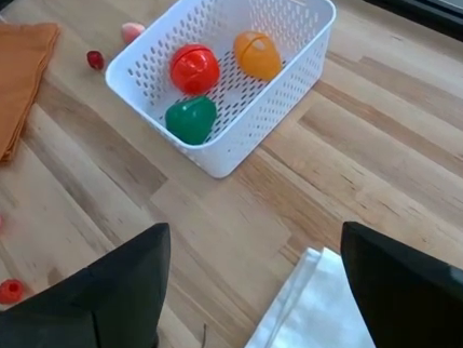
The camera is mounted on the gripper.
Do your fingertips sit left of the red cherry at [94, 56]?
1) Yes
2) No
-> 2) No
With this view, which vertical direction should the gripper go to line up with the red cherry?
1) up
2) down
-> 1) up
